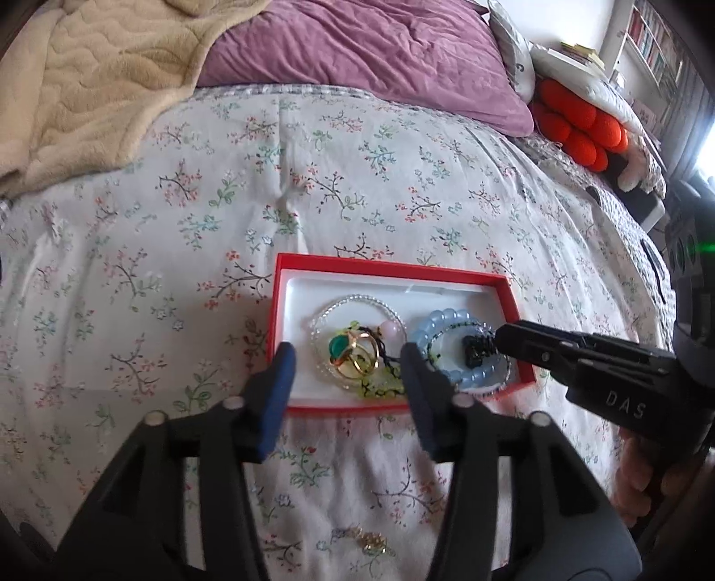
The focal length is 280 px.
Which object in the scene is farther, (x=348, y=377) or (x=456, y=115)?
(x=456, y=115)

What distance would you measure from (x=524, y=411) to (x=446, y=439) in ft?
0.622

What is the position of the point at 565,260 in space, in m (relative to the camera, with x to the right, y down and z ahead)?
(0.325, -0.032, 0.313)

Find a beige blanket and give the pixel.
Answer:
[89, 76]

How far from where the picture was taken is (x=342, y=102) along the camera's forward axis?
0.345 m

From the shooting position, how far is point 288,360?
10.4 centimetres

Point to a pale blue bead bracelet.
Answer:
(440, 317)

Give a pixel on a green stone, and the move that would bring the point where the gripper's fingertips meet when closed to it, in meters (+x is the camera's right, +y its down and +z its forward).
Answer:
[339, 346], offset (-0.004, 0.002, 0.025)

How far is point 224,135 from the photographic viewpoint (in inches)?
10.57

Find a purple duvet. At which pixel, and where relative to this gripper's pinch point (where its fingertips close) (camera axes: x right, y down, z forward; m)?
(357, 49), offset (0.022, -0.483, 0.261)

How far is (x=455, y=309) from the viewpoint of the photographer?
19.5cm

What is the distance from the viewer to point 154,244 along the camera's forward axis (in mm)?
205

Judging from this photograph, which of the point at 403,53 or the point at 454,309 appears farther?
the point at 403,53

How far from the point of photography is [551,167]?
46.8 cm

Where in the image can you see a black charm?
(472, 348)

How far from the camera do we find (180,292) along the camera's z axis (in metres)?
0.188

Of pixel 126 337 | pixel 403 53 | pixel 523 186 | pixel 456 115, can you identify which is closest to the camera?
pixel 126 337

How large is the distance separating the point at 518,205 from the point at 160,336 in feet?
1.507

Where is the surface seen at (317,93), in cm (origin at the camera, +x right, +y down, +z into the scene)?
(-4.6, -29.6, 35.8)

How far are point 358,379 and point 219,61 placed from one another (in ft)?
1.785

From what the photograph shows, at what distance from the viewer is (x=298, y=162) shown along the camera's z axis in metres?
0.270

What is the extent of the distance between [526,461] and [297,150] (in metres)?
0.311

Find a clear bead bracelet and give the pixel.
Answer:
(352, 299)
